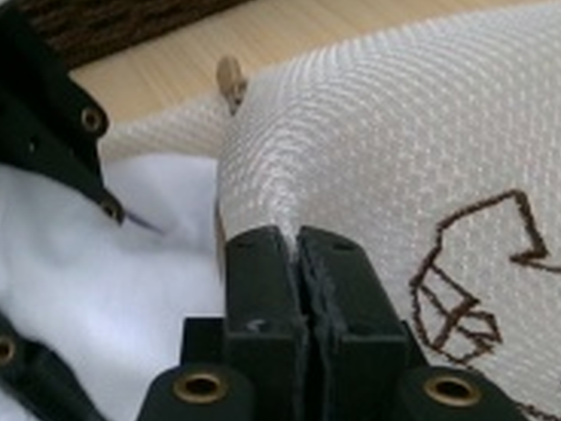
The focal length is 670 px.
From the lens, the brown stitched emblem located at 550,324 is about 0.203 meters away.
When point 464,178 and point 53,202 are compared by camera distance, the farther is point 464,178.
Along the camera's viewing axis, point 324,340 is 0.080 meters out.
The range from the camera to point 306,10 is 0.343 meters.
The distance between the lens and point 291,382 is 0.076 meters.
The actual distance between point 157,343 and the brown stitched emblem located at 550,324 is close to 0.129 meters.
